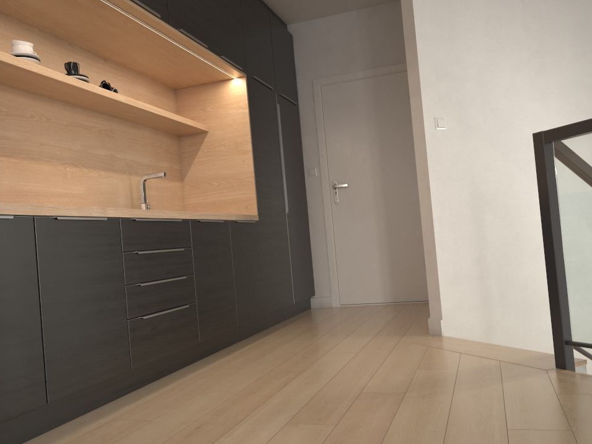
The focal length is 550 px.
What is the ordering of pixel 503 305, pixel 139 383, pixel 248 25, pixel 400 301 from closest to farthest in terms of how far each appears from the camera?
pixel 139 383
pixel 503 305
pixel 248 25
pixel 400 301

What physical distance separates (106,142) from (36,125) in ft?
1.82

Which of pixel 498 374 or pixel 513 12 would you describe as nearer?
pixel 498 374

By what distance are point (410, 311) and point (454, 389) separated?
87.8 inches

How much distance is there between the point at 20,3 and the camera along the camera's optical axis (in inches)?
104

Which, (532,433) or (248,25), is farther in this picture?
(248,25)

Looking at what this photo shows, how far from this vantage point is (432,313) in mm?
3299

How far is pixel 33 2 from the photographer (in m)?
2.65

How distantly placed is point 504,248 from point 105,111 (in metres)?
2.62

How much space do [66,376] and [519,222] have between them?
9.19 ft

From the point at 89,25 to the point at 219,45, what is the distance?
0.94 m

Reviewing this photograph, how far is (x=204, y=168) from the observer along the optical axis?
4162 mm

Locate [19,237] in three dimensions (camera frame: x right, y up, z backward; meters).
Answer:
(-0.98, -0.06, -1.96)

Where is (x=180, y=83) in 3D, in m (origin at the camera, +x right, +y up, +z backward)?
(-0.86, 1.03, -4.09)

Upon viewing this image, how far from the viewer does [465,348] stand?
2.84 meters

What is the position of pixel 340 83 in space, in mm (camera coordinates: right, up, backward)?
(413, 1277, -5084)

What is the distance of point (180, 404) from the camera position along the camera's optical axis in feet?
7.45

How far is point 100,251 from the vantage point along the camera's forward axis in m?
2.36

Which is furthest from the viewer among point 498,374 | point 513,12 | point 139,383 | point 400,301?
point 400,301

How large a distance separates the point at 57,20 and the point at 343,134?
278 cm

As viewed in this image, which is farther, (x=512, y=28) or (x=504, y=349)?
(x=512, y=28)

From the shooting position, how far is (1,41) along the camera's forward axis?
2.72 meters

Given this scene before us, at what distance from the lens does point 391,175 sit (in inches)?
194
